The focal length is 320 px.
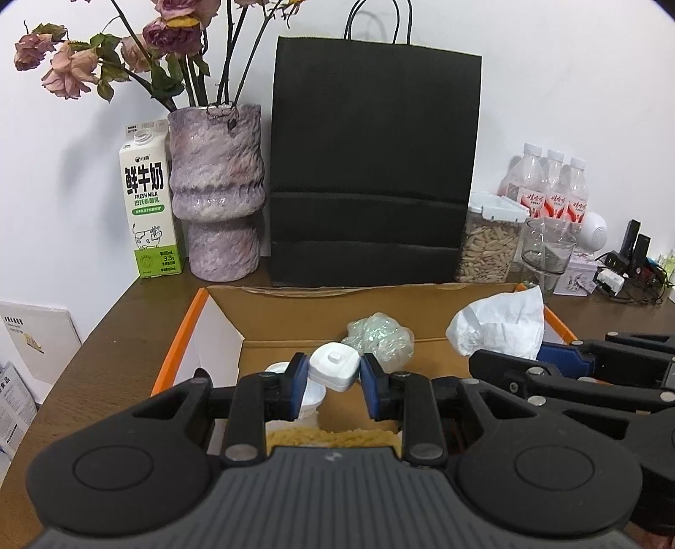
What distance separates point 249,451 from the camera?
59 mm

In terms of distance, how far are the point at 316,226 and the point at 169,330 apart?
0.224 m

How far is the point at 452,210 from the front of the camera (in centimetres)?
38.7

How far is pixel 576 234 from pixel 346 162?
1.559 feet

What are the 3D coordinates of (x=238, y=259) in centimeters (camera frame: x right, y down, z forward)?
(-13.5, -3.3, 43.0)

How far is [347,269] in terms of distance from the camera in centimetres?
42.6

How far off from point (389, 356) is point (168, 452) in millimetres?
221

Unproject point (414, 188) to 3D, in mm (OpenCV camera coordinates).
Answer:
(101, -120, 378)

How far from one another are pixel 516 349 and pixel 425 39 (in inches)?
18.66

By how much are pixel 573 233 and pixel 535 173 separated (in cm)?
15.8

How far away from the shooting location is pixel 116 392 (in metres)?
0.241

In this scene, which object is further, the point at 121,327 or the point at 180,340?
the point at 121,327

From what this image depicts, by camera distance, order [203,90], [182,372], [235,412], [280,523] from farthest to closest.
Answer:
1. [203,90]
2. [182,372]
3. [235,412]
4. [280,523]

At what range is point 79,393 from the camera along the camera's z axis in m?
0.228

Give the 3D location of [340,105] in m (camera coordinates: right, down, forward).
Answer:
(0.007, -0.210, 0.331)

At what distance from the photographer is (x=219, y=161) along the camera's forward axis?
1.124 ft

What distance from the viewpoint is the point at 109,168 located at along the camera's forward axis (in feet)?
1.452

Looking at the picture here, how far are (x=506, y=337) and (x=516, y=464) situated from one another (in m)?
0.110

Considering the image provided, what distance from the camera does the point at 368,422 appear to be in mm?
241

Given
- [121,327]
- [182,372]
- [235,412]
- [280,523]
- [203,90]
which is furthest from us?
[121,327]

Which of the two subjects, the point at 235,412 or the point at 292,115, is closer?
the point at 235,412

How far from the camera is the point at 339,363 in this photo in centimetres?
14.1
